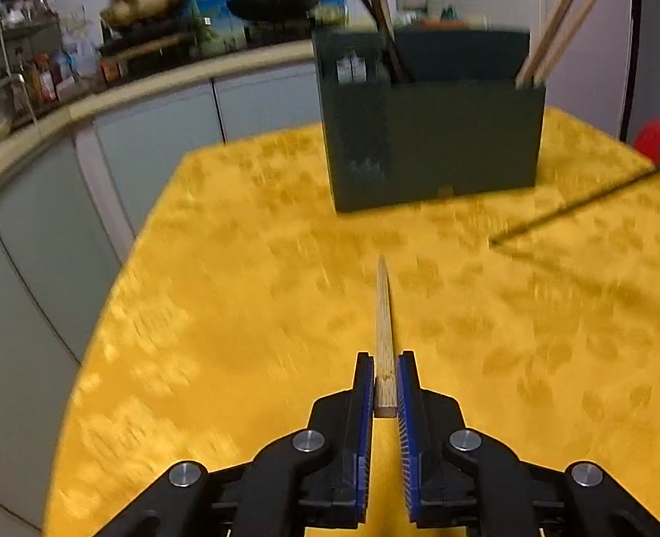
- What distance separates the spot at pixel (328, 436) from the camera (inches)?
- It's 3.2 in away.
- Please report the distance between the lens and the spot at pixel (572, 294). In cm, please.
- Roughly 24.0 cm from the viewpoint.
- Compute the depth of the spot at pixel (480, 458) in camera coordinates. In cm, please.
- 6.9 cm or so.
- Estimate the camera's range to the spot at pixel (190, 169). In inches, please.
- 21.0 in from the camera.
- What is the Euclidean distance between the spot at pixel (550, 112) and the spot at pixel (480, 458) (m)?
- Roughly 0.700 m in a straight line.
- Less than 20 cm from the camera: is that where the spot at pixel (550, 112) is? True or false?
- false
